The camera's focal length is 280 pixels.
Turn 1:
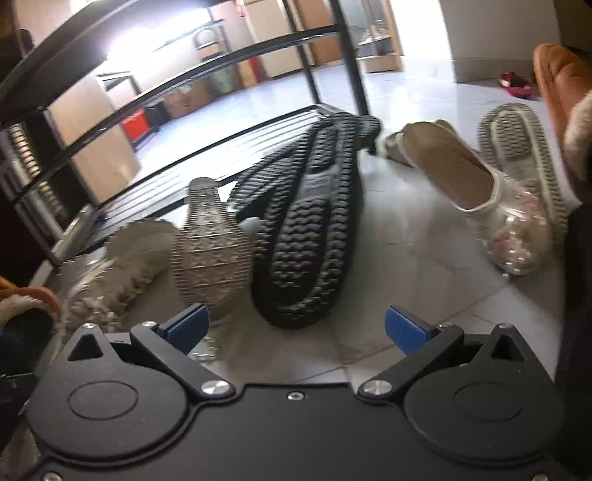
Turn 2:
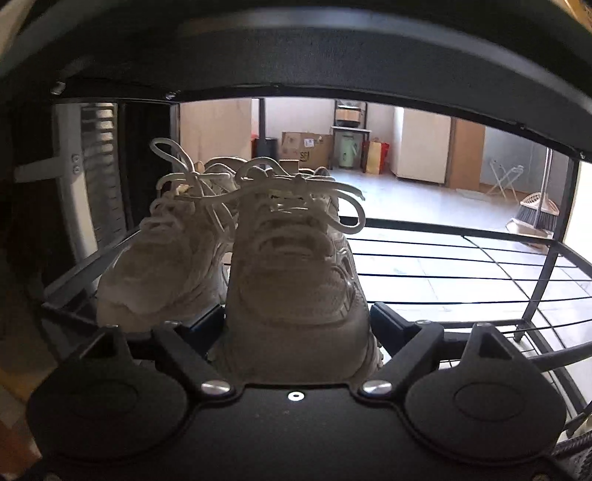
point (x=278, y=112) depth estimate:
2.52 m
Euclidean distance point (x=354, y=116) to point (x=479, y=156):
1.27 m
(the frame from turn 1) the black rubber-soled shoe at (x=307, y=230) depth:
0.28 m
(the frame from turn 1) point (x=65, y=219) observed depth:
0.65 m
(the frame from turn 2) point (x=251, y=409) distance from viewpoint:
0.05 m
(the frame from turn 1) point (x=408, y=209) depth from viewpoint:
0.36 m
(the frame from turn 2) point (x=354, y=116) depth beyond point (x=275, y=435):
2.46 m
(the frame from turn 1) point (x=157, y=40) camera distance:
2.11 m
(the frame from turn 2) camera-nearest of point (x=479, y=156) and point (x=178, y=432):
point (x=178, y=432)
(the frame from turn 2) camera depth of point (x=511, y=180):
2.04 m
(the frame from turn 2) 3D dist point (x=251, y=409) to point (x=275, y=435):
0.01 m
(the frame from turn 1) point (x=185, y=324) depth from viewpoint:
0.10 m
